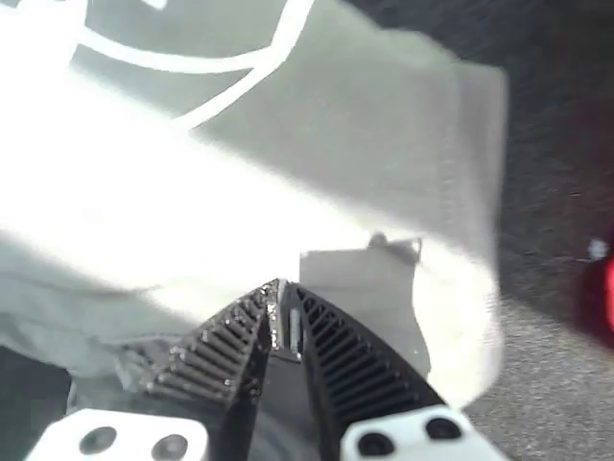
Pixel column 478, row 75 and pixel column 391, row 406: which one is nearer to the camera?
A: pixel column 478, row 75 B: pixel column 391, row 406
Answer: B
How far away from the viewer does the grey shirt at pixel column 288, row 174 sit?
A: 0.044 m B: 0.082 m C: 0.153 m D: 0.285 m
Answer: C
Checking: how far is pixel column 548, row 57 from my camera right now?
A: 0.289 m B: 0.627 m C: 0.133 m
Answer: C
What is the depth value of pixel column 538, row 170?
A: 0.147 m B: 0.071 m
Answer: A
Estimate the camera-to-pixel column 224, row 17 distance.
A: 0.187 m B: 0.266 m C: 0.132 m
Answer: C
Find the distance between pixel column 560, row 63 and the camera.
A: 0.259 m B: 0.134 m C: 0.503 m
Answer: B
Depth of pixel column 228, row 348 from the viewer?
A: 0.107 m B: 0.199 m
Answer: A
